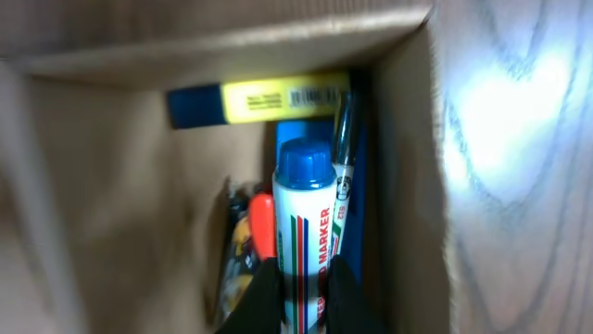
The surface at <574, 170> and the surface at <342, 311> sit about 220 millimetres from each other.
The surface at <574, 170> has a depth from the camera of 196 millimetres.
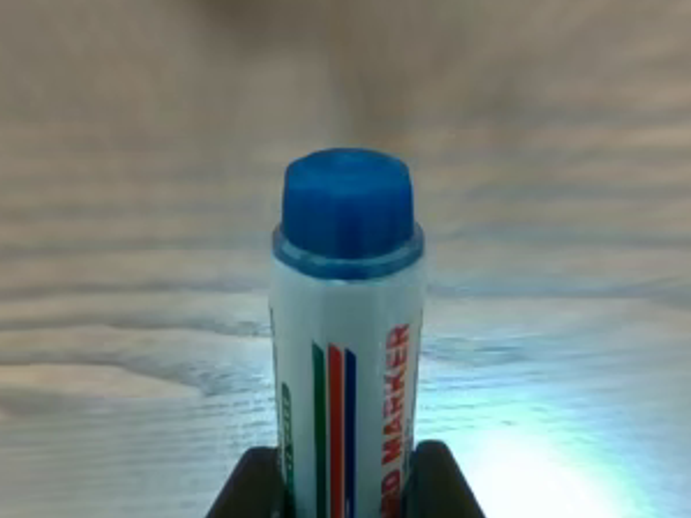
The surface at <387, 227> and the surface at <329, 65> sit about 137 millimetres from each other.
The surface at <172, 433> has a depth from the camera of 222 millimetres.
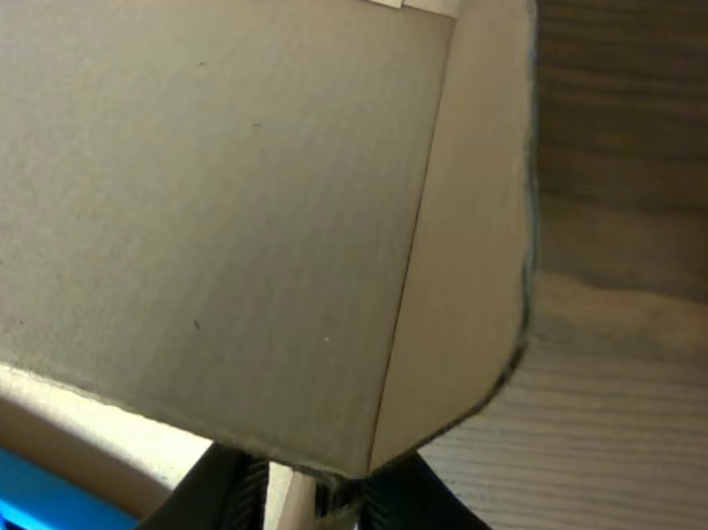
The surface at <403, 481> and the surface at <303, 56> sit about 113 millimetres from each other.
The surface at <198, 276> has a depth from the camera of 89 millimetres.
